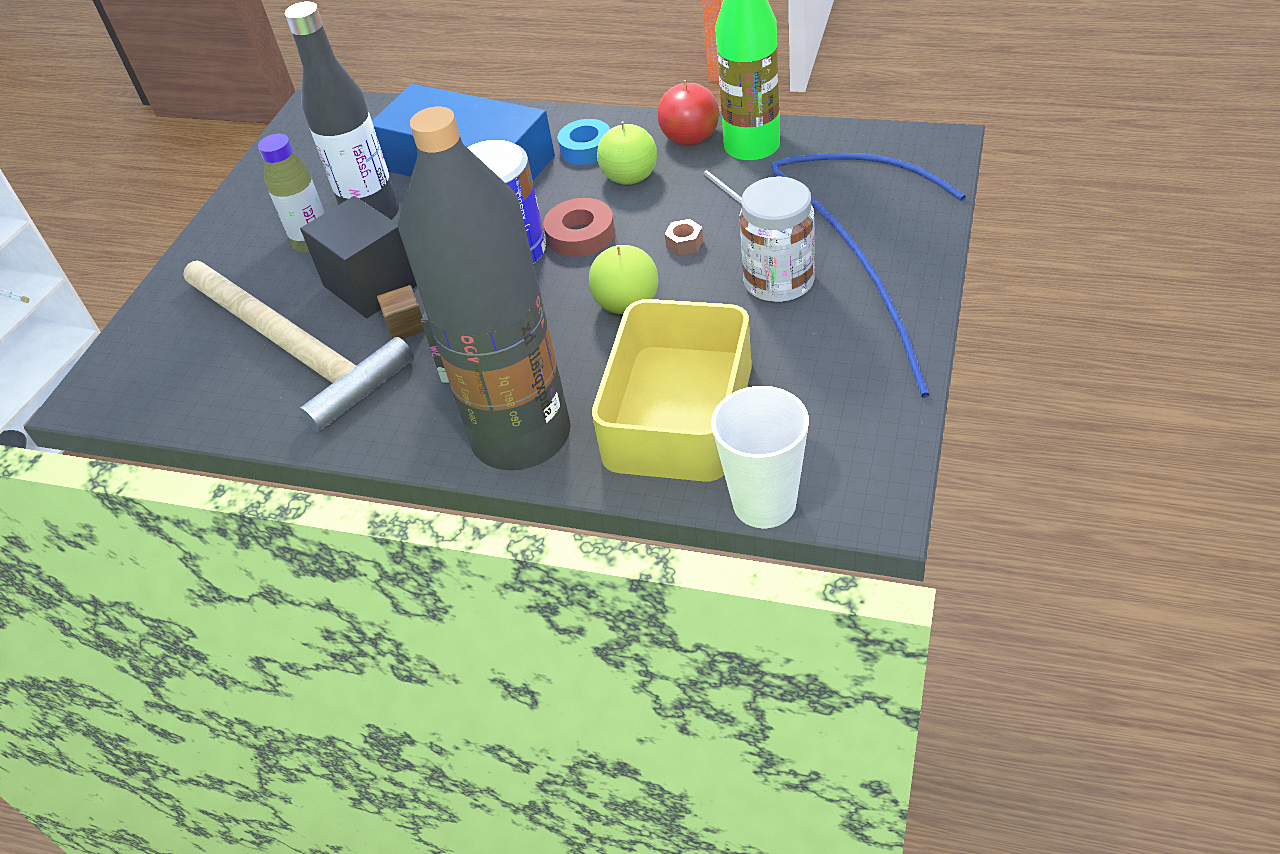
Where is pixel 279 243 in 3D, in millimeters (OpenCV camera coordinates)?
(-378, -192, 1231)

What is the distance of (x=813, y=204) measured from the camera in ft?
3.83

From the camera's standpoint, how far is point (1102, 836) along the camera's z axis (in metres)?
1.55

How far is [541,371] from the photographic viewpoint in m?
0.92

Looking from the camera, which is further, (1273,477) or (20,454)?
(1273,477)

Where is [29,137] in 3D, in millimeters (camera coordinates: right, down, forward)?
(-1599, -758, 3078)

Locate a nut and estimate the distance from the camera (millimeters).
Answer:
(683, 237), 1135 millimeters

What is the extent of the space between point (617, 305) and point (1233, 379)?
1450mm

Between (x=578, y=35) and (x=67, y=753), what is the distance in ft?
8.29

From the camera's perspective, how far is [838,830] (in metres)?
0.68

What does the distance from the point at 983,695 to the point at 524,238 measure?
3.812 ft

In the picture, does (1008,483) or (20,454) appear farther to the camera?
(1008,483)

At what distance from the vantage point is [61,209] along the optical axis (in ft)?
9.29

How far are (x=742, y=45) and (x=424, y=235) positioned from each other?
1.558 feet

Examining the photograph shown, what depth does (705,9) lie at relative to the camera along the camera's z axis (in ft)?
9.00

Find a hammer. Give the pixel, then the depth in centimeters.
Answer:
(306,349), 107.7 centimeters

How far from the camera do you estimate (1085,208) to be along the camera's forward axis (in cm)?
240.7

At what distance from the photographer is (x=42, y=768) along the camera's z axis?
1021 millimetres

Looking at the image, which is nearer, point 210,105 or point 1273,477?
point 1273,477
